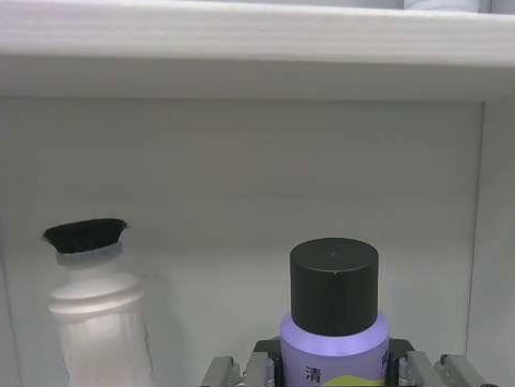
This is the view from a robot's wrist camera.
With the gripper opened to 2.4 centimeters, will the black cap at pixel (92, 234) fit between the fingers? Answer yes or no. Yes
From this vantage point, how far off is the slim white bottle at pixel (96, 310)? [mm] Roughly 180 millimeters from the viewpoint.
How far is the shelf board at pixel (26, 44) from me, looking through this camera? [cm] 13.0 centimeters from the camera.
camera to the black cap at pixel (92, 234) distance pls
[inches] 7.1 inches, roughly.
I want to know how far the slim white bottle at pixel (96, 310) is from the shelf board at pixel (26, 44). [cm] Around 10.1 centimeters.
